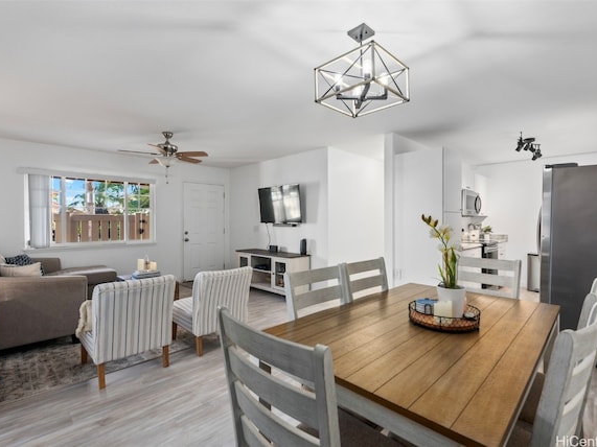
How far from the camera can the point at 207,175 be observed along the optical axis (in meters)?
6.72

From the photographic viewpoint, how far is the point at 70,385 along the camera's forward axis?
245 cm

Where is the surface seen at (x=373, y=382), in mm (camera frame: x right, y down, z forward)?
(236, 497, 963)

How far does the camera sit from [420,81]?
2564 millimetres

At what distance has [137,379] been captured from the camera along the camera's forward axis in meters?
2.54

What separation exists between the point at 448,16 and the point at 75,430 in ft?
10.8

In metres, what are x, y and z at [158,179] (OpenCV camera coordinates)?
(-2.67, -0.85, 6.03)

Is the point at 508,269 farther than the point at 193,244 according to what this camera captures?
No

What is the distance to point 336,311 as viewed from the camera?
1694 millimetres

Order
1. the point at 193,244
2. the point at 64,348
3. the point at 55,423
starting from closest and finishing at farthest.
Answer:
1. the point at 55,423
2. the point at 64,348
3. the point at 193,244

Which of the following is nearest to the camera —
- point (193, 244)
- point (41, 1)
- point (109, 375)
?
point (41, 1)

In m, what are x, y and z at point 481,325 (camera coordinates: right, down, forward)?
(0.87, 0.48, 1.45)

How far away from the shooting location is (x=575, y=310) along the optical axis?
2.69m

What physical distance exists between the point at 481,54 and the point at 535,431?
2266 mm

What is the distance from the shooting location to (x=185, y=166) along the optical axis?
6335 mm

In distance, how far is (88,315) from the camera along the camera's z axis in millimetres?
2548

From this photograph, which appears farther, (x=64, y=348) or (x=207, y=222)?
(x=207, y=222)

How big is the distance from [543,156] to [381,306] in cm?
551

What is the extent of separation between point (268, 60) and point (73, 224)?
187 inches

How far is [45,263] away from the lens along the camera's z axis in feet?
15.4

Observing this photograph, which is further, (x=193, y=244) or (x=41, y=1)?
(x=193, y=244)

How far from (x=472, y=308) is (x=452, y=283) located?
25 cm

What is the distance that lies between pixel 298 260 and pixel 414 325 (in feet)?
12.0
